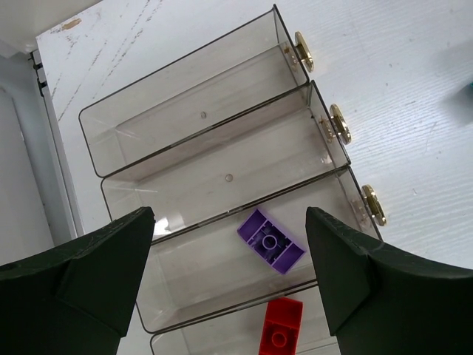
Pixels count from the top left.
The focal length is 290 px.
purple brick in frame: Yes.
pixel of the red brick: (281, 329)
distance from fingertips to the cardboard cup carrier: Cardboard cup carrier not found.
